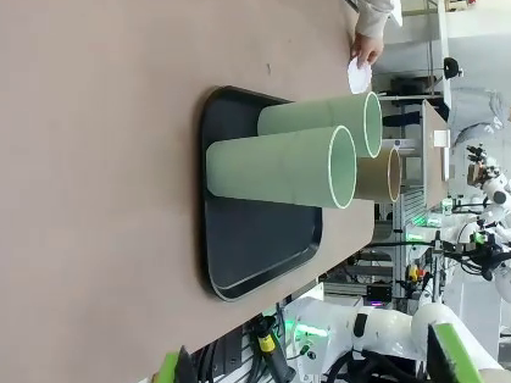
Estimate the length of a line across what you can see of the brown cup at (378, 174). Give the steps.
Actual span ≈ 7.8 cm
Edges: (376, 201), (381, 150)
Apparent span = √((381 − 376)² + (201 − 150)²) = 51 px
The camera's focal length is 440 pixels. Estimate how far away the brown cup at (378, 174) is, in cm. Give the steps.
Depth = focal length × actual span / apparent span = 440 × 7.8 / 51 = 67.3 cm
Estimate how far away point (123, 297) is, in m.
0.379
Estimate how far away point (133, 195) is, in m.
0.393
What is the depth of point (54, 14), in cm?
29.0
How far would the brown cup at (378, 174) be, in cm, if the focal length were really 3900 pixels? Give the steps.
Depth = focal length × actual span / apparent span = 3900 × 7.8 / 51 = 596.5 cm
